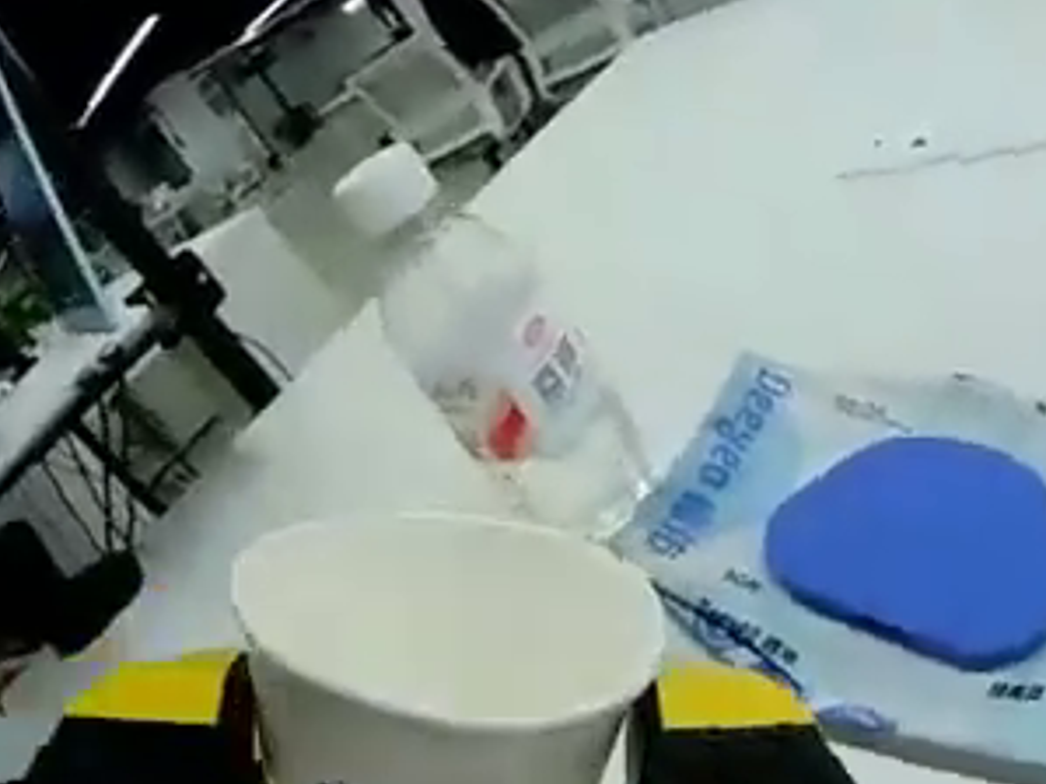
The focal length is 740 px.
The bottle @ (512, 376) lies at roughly 24.6 centimetres from the camera.
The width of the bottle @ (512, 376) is 5.1 centimetres.
